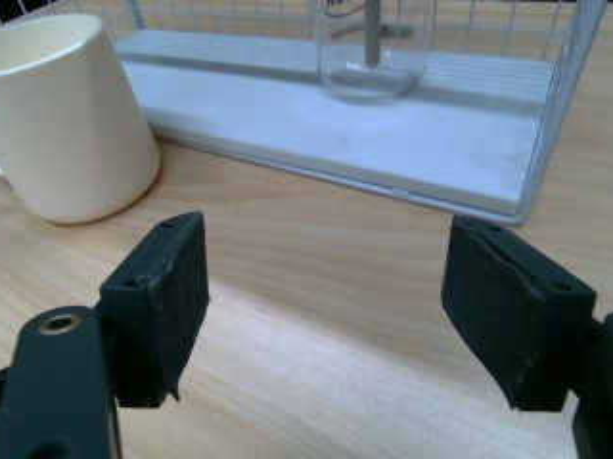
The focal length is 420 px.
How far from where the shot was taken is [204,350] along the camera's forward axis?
0.171m

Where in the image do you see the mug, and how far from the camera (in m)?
(48, 115), 0.190 m

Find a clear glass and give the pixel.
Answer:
[372, 48]

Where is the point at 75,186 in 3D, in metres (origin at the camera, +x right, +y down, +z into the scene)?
(-0.123, -0.023, 0.217)

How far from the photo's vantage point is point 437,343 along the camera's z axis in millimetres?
164

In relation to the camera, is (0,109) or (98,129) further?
(98,129)

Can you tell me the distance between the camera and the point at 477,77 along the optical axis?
0.278m

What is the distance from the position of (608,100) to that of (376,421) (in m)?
0.260

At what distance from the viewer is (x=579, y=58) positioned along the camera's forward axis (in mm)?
144

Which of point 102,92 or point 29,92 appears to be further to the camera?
point 102,92

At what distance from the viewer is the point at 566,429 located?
5.42 inches

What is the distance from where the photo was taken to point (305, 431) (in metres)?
0.145

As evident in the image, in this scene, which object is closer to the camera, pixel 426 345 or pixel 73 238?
pixel 426 345

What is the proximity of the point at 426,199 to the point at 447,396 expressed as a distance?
0.101 m

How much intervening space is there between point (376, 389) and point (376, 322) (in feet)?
0.094

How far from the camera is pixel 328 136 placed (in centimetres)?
24.5

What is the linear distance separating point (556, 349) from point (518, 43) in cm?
35.1

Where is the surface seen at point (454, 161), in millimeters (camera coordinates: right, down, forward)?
(76, -35, 217)

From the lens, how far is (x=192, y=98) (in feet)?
0.994
